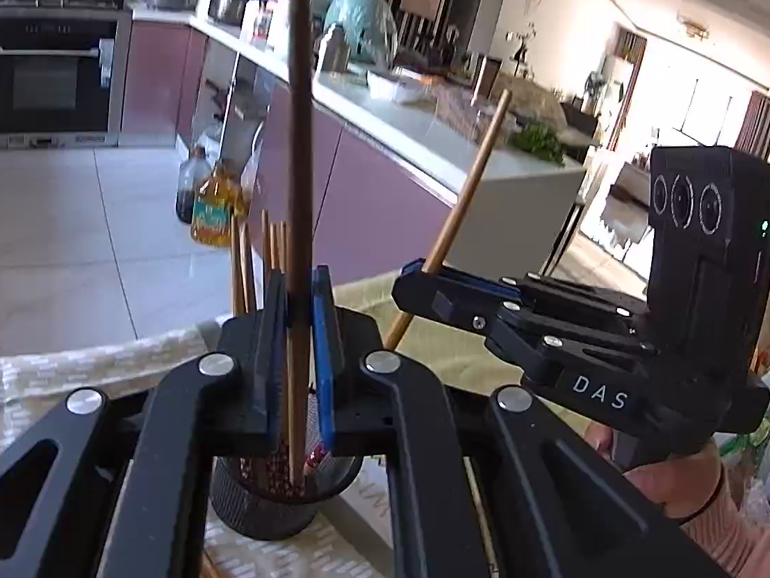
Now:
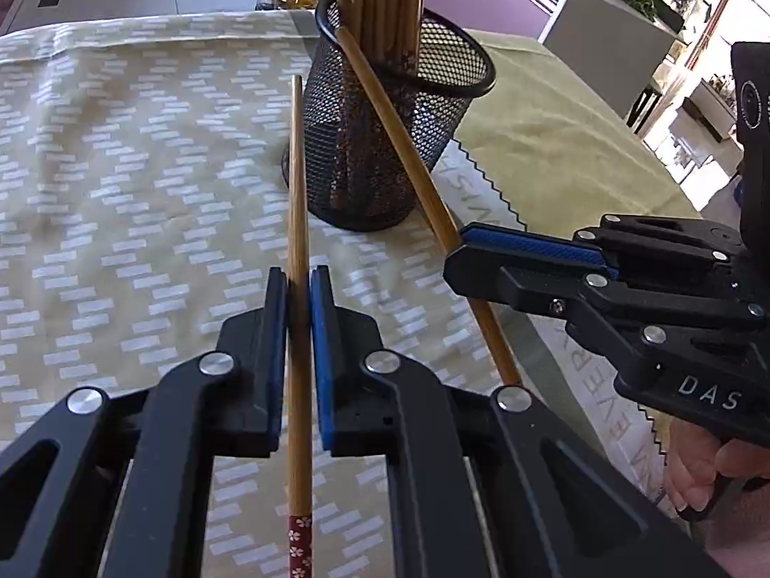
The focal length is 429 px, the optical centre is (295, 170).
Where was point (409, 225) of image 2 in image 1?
[313, 525]
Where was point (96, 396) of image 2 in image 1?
on the gripper
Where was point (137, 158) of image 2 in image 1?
hidden
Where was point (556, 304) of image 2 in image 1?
on the gripper
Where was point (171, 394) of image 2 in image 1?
on the gripper
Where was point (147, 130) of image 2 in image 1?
hidden
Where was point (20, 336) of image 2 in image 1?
out of view
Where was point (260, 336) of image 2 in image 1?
on the gripper
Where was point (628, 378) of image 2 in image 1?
on the gripper
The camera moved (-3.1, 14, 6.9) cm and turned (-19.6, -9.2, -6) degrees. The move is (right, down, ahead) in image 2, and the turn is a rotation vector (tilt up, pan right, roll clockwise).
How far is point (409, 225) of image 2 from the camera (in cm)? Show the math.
Match in image 1: (313, 525)
Lens distortion: too large to triangulate
Depth by eye ≈ 23.6 cm
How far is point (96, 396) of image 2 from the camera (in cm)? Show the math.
Match in image 1: it moves with the camera, so can't triangulate
Depth by eye ≈ 6.6 cm
